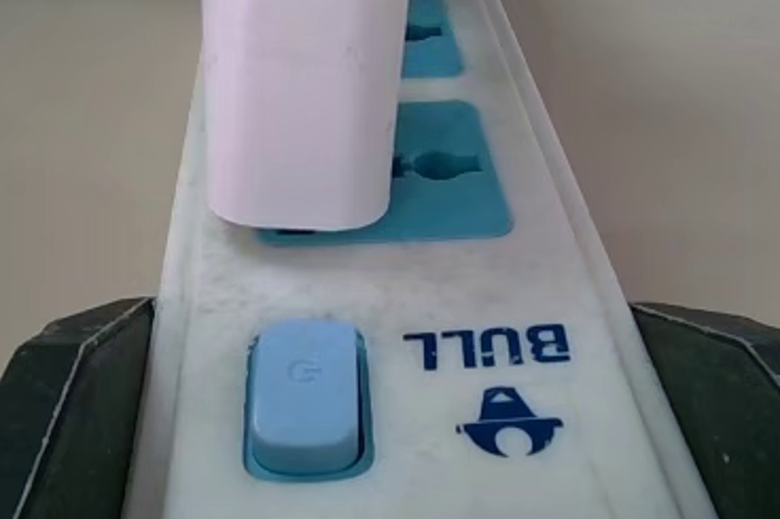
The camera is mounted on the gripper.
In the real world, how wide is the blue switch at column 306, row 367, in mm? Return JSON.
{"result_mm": 11}

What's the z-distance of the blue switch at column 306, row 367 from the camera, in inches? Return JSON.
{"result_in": 3.3}

